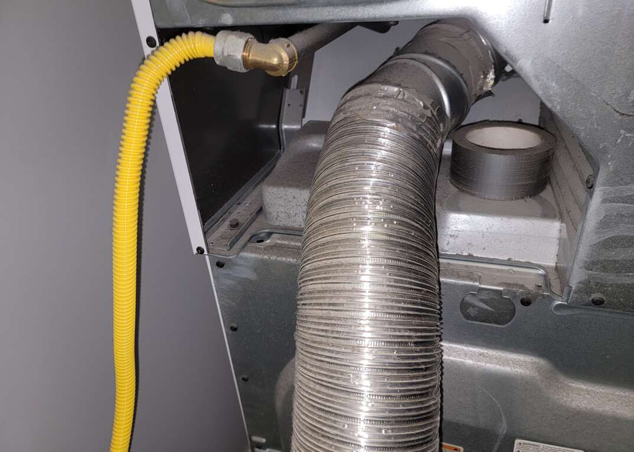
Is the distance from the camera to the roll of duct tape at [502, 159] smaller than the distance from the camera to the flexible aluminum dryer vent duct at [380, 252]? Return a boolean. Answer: False
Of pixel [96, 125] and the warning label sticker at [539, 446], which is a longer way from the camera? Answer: The warning label sticker at [539, 446].
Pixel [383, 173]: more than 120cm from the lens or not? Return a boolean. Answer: False
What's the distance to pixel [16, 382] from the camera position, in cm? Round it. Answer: 58cm.
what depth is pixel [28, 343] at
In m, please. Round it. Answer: 0.59m.
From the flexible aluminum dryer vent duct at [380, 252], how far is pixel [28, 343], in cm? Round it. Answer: 31cm.
